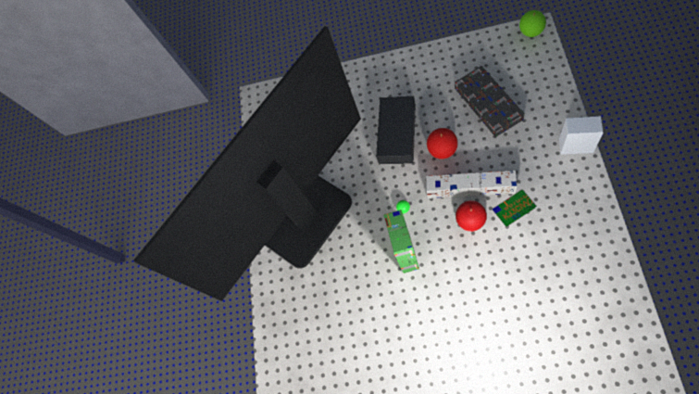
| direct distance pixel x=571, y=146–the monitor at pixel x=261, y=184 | 70 centimeters |
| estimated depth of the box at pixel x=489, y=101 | 128 centimeters |
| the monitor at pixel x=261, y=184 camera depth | 103 centimeters |
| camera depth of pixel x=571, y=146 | 118 centimeters |
